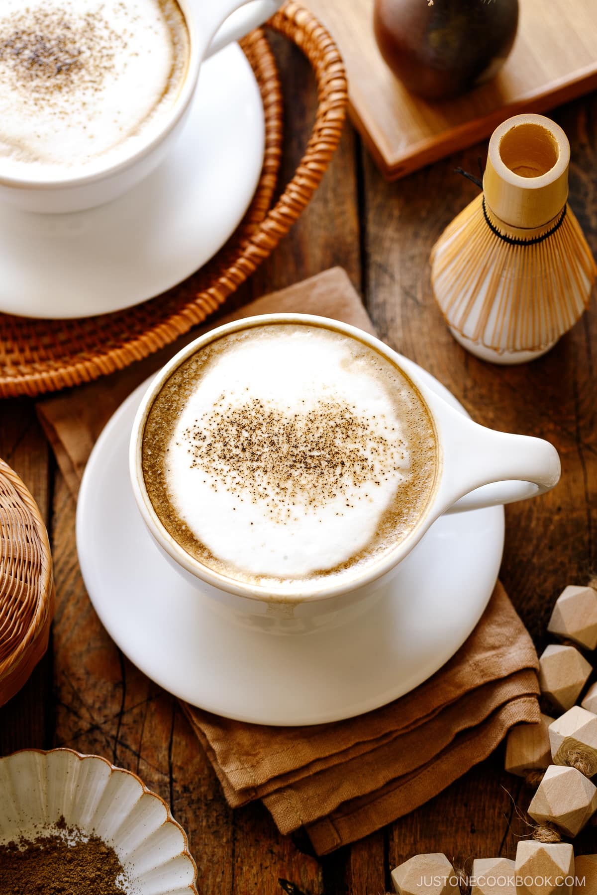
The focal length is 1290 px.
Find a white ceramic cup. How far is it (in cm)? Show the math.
Pixel: (454, 490)
Endpoints: (154, 536), (555, 450)
Apparent size = √((555 − 154)² + (536 − 450)²) = 410 px
True size ≈ 13.9 cm
Distance = focal length × true size / apparent size = 1290 × 13.9 / 410 = 43.7 cm
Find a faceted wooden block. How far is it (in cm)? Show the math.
Pixel: (528, 747)
Endpoints: (515, 773), (546, 715)
Apparent size = √((546 − 515)² + (773 − 715)²) = 66 px
True size ≈ 2.5 cm
Distance = focal length × true size / apparent size = 1290 × 2.5 / 66 = 48.9 cm
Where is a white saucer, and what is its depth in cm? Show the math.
Pixel: (259, 655)
Endpoints: (84, 580), (467, 634)
Apparent size = √((467 − 84)² + (634 − 580)²) = 387 px
True size ≈ 14.4 cm
Distance = focal length × true size / apparent size = 1290 × 14.4 / 387 = 48.0 cm
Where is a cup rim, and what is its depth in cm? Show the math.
Pixel: (268, 589)
Endpoints: (134, 420), (427, 527)
Apparent size = √((427 − 134)² + (527 − 420)²) = 312 px
True size ≈ 10.5 cm
Distance = focal length × true size / apparent size = 1290 × 10.5 / 312 = 43.4 cm
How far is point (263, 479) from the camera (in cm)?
44.3
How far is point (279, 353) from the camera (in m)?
0.461
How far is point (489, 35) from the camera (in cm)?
51.7
